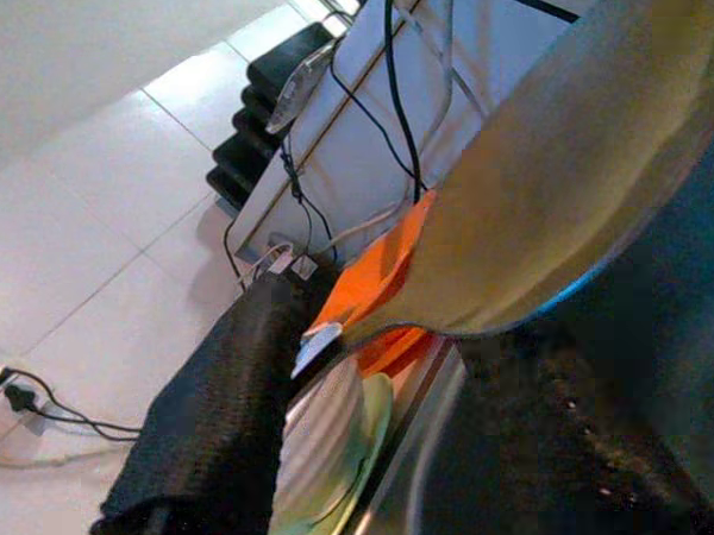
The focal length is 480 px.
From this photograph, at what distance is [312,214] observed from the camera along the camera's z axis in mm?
774

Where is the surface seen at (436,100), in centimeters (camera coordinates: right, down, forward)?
(8.6, -18.0, 51.0)

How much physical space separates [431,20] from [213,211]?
676 mm

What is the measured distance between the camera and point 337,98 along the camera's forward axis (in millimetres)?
561

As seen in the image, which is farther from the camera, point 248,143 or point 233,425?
point 248,143

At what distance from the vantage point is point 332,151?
64.1 cm

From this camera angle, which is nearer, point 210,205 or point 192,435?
point 192,435

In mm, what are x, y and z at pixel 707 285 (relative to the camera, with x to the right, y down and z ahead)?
(274, 14, 374)

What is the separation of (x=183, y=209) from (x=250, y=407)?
0.977 m

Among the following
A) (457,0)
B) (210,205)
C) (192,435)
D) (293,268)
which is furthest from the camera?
(210,205)

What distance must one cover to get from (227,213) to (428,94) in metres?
0.615

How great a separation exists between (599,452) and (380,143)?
0.552 metres

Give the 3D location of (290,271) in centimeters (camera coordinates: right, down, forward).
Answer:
(-10.9, 0.6, 78.9)

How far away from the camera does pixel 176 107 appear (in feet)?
3.358

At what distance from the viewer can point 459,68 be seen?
47.7 centimetres

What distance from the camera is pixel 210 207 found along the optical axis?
99.5cm

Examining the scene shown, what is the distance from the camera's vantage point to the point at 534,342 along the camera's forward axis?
7.6 cm

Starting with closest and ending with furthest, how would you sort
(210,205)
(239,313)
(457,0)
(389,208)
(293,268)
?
(239,313)
(457,0)
(389,208)
(293,268)
(210,205)

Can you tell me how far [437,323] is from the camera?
94 mm

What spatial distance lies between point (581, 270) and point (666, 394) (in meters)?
0.373

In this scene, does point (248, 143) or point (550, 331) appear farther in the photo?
point (248, 143)

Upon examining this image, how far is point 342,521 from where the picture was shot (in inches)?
10.60
